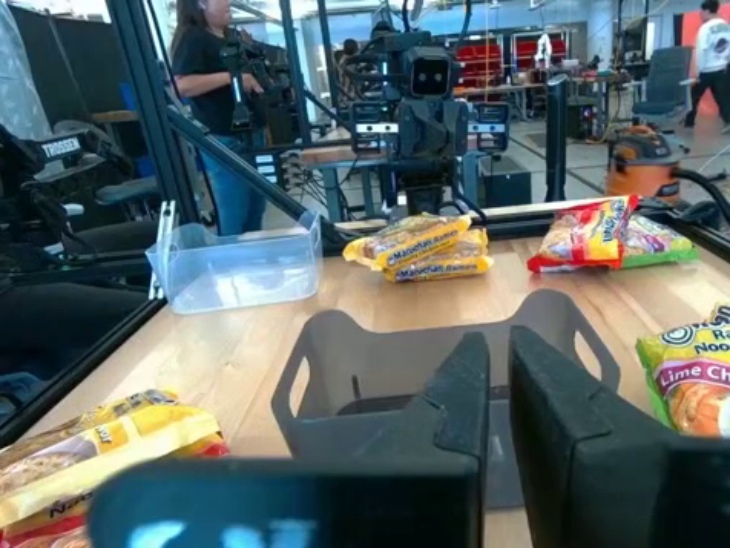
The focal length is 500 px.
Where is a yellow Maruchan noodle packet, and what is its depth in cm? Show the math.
Position in the image: (419, 235)
Opposite edges: (358, 262), (464, 215)
Size in pixels = sqrt((464 - 358)^2 + (262 - 215)^2) = 116 px
Real size: about 15.0 cm
Distance = focal length * real size / size in pixels = 500 * 15.0 / 116 = 64.7 cm
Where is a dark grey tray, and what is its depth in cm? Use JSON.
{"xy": [371, 367], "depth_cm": 38.0}
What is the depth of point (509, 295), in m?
0.564
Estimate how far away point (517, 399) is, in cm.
8.7
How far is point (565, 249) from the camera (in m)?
0.582
